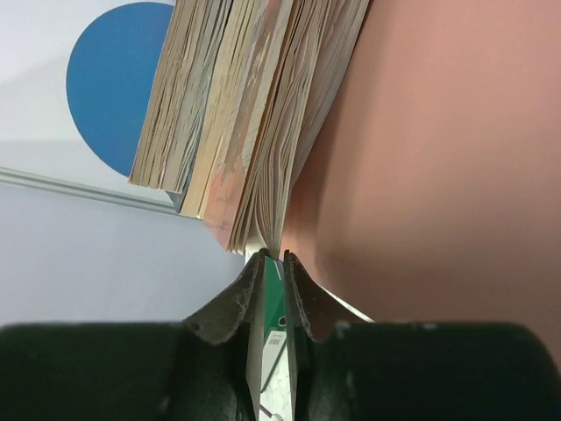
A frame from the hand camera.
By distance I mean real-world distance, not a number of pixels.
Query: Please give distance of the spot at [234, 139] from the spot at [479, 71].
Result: 0.123 m
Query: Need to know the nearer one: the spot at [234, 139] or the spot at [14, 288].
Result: The spot at [234, 139]
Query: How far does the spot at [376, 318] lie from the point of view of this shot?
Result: 0.120 m
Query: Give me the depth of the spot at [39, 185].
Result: 0.895 m
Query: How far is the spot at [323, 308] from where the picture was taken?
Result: 0.086 m
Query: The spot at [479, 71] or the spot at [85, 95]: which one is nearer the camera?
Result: The spot at [479, 71]
